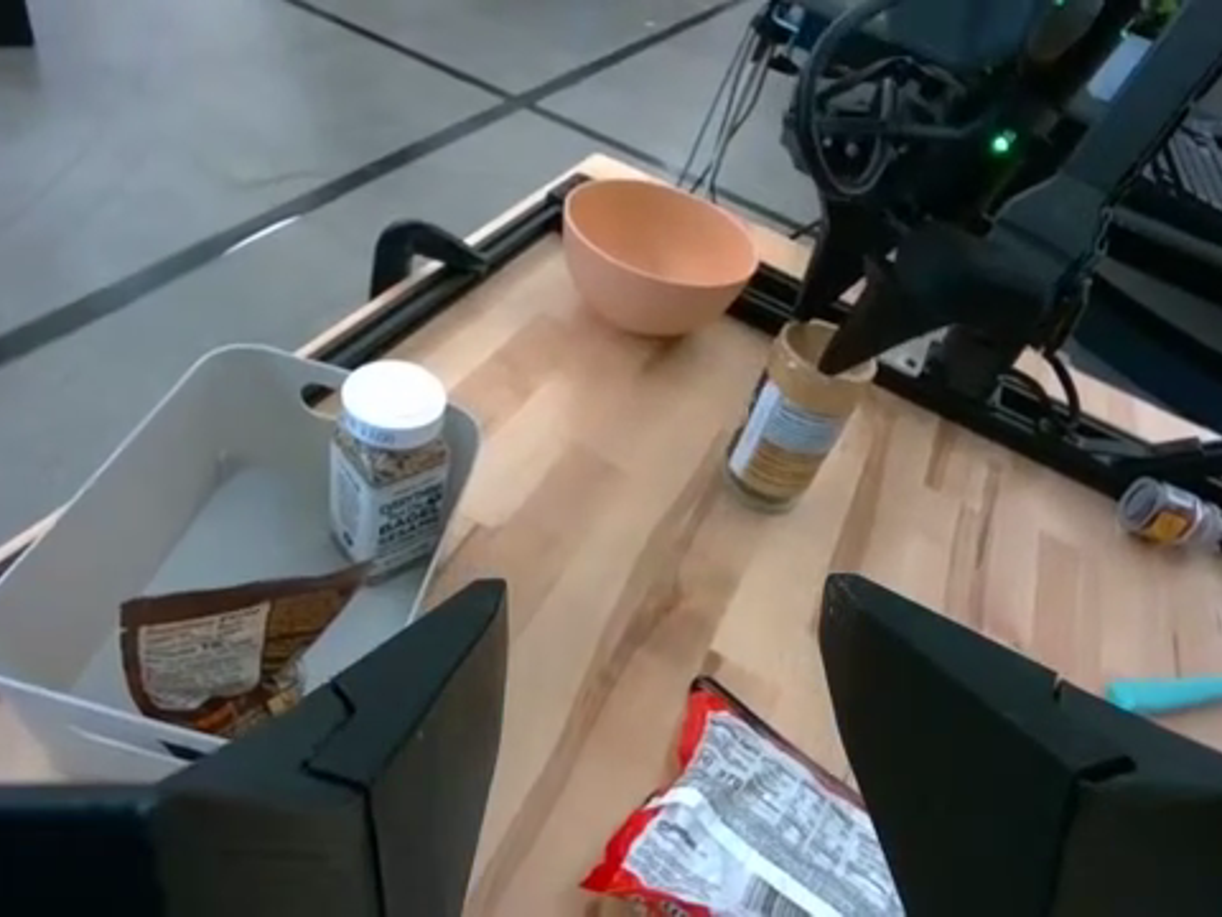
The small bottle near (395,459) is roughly 2.1 inches across.
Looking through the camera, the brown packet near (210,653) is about 11.0 inches away.
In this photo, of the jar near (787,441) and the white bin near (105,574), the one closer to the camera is the white bin.
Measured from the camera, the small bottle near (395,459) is 14.2 inches away.
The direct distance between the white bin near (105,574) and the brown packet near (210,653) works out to 4.1 inches.
